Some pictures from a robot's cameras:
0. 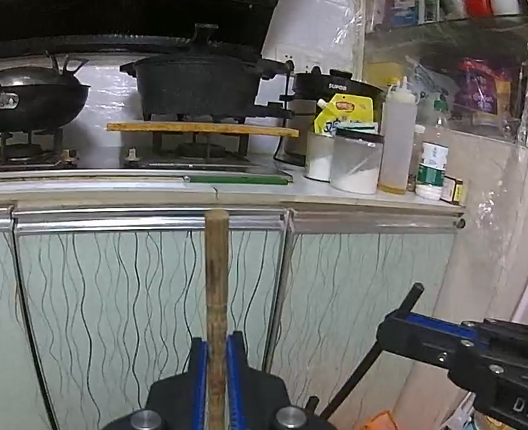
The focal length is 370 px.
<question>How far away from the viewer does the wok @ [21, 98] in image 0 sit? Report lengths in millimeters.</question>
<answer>That's 579 mm.</answer>
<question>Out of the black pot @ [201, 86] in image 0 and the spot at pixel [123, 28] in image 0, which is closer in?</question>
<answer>The black pot @ [201, 86] in image 0 is closer.</answer>
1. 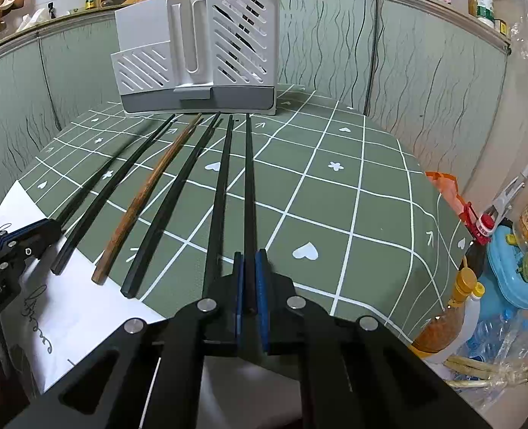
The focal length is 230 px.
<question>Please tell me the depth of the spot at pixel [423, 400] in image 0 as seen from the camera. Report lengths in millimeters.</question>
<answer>Its depth is about 814 mm.</answer>
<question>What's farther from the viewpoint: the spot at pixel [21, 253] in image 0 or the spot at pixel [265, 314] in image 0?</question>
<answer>The spot at pixel [265, 314] in image 0 sits farther back.</answer>
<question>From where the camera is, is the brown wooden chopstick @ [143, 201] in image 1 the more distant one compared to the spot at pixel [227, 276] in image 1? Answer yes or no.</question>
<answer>Yes.</answer>
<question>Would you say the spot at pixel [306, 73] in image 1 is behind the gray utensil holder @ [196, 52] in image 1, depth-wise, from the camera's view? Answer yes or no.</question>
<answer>Yes.</answer>
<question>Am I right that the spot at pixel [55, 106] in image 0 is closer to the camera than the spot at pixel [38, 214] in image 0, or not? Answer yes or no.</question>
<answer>No.</answer>
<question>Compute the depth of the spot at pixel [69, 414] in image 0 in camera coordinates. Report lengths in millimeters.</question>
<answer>590 mm, roughly.</answer>
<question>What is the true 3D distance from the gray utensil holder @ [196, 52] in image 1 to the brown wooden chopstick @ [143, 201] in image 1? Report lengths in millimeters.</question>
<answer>Approximately 202 mm.</answer>
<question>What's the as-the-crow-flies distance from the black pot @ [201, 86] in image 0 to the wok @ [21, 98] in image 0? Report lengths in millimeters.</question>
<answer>approx 367 mm</answer>
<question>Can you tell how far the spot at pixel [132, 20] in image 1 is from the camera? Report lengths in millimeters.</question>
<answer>202 mm or so.</answer>
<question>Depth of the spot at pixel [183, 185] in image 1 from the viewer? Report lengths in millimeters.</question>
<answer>I'd say 178 mm.</answer>
